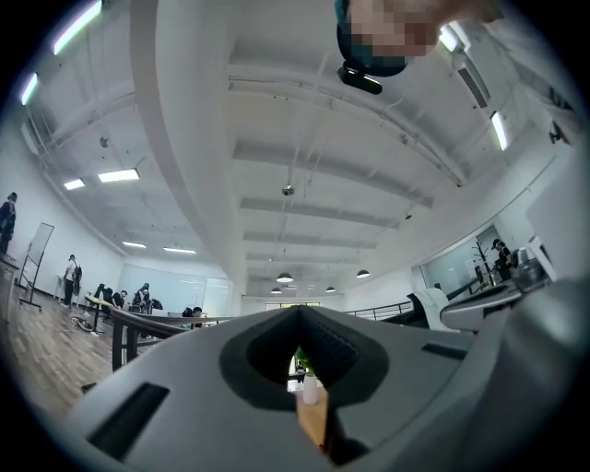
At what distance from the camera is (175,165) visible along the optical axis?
2.956 ft

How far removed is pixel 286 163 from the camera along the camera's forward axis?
8.276ft

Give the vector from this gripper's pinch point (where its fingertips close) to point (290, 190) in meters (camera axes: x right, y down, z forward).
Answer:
(-0.098, -0.804, 2.089)

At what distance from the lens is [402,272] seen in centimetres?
504.8

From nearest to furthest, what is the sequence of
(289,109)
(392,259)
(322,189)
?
(289,109) < (322,189) < (392,259)

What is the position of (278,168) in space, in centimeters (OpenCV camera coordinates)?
(-36.7, -143.3, 273.7)

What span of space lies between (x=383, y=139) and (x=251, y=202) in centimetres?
340.8

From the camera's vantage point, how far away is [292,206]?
12.711ft

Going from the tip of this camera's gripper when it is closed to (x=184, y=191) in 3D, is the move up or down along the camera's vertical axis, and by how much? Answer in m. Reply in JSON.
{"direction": "up", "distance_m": 0.513}

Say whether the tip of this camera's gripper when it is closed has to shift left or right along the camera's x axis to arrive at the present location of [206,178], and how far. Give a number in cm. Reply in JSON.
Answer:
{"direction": "left", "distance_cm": 119.3}

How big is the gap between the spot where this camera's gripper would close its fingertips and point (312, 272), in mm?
7753

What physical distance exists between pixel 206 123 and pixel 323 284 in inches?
318.94

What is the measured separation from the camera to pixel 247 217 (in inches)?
162.55

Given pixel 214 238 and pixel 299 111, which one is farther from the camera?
pixel 214 238

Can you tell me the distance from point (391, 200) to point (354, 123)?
2.654 m

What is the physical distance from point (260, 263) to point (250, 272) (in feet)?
4.132

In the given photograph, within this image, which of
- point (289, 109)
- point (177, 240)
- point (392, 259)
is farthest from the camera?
point (392, 259)

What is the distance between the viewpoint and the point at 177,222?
4.044 m

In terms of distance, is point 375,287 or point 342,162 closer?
point 342,162

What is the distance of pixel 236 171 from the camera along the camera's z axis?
2.739 metres

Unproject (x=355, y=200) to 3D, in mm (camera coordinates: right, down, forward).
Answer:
(1652, -1007, 3663)

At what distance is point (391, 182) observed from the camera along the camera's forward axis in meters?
3.022

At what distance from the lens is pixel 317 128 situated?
2.032 m

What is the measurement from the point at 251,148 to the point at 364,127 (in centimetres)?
210.8

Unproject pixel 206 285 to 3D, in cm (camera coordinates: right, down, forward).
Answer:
(-374.9, 206.0, 508.5)

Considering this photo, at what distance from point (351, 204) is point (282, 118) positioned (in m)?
2.834

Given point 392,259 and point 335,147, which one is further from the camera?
point 392,259
